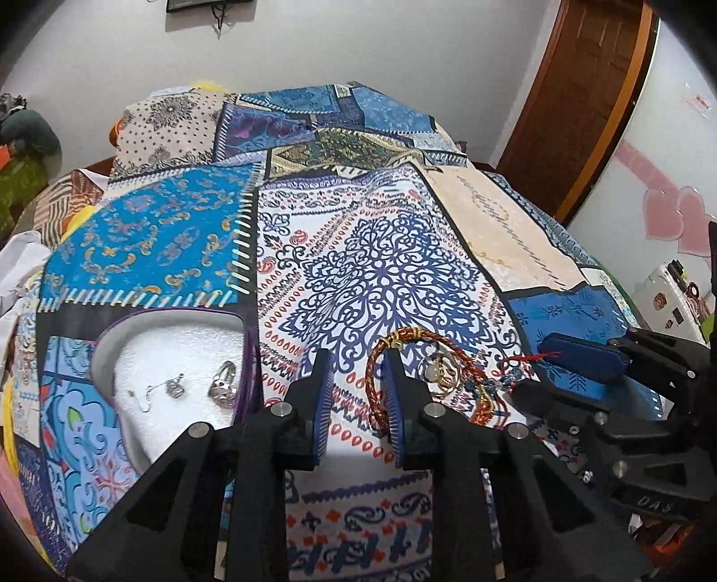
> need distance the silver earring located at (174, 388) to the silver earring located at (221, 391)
around 0.028 metres
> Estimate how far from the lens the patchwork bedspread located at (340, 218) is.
around 0.233 metres
